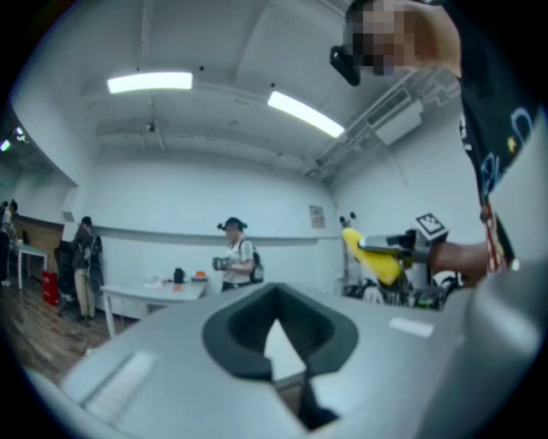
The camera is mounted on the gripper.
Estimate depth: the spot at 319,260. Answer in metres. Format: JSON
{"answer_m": 2.721}

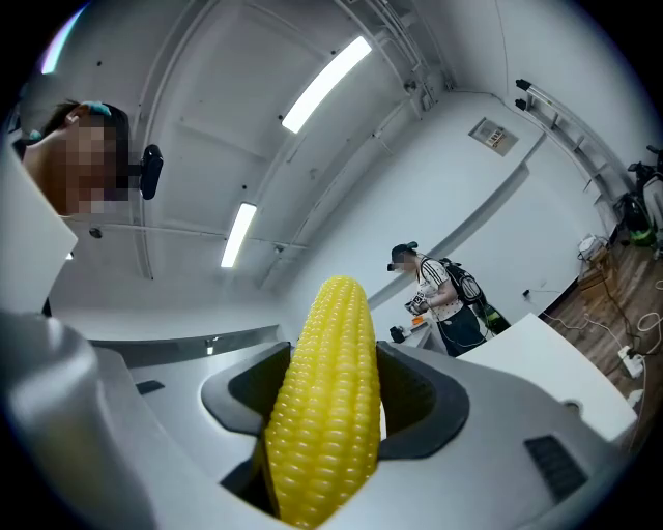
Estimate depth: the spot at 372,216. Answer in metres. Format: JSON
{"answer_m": 2.234}

